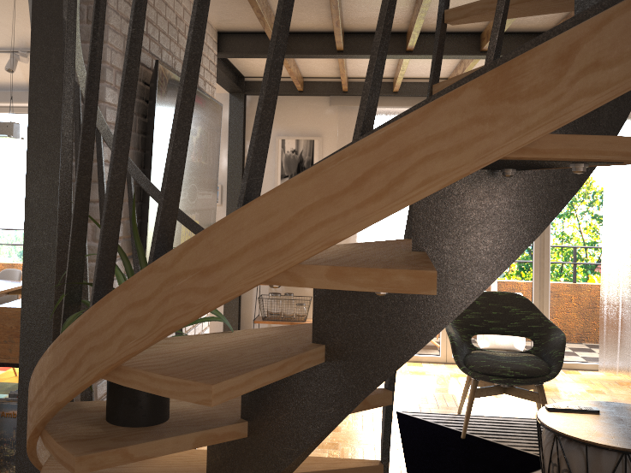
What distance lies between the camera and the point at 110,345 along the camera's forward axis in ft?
4.92

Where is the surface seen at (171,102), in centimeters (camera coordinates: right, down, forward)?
(-63, -59, 325)

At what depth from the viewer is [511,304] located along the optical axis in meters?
5.38

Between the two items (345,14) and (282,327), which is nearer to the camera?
(282,327)

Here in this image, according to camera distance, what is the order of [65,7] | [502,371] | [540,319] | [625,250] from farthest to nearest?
[625,250], [540,319], [502,371], [65,7]

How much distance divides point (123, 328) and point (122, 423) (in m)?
0.49

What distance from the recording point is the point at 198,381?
141 centimetres

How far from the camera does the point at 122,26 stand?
2810mm

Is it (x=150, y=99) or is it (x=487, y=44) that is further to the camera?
(x=487, y=44)

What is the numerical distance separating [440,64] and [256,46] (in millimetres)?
2720

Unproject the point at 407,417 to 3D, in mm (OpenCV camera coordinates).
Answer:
(610, 1200, 5212)

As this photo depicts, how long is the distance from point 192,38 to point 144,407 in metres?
0.92

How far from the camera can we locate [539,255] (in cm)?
686

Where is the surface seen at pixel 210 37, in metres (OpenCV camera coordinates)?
(-0.63, -1.20, 4.46)

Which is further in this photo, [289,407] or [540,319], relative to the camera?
[540,319]

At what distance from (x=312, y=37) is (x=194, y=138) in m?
1.38

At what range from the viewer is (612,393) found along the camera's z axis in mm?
6115

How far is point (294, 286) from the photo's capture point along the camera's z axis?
4.32ft

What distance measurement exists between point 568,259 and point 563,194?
17.6ft

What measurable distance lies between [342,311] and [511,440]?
3.42 meters

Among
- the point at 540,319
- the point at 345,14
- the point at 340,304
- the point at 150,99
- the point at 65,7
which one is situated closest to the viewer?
the point at 340,304

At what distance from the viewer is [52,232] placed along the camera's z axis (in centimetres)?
257

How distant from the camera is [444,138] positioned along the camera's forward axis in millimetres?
1231
